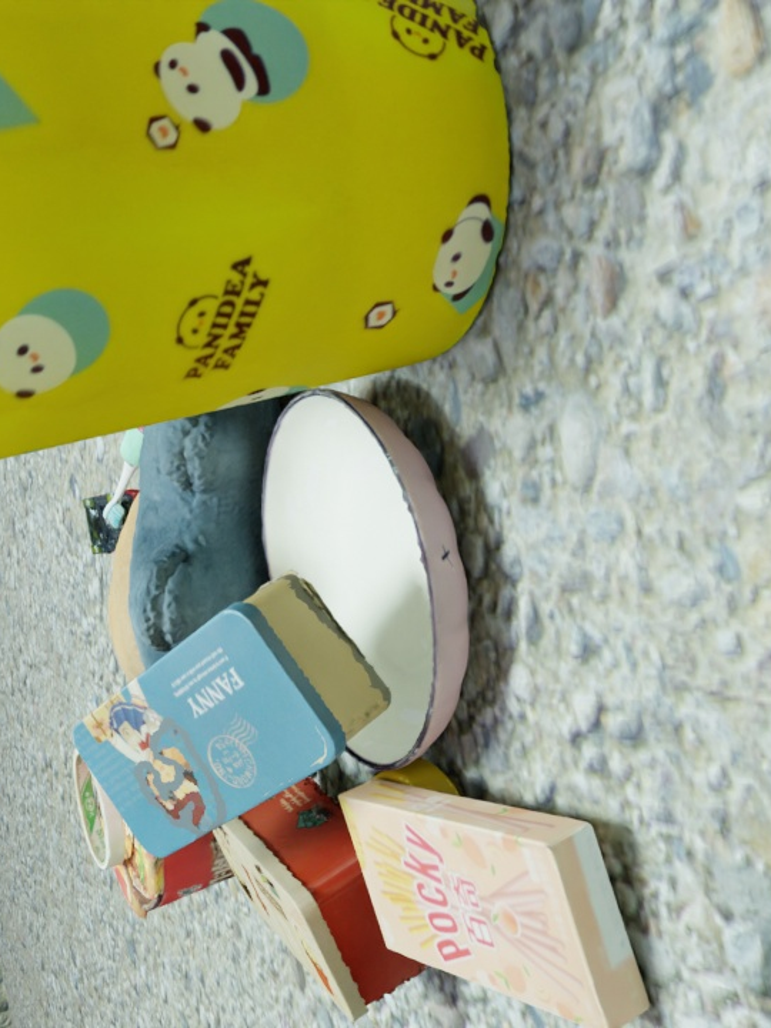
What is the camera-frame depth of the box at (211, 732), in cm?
64.7
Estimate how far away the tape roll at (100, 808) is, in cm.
91.0
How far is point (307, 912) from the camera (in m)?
0.709
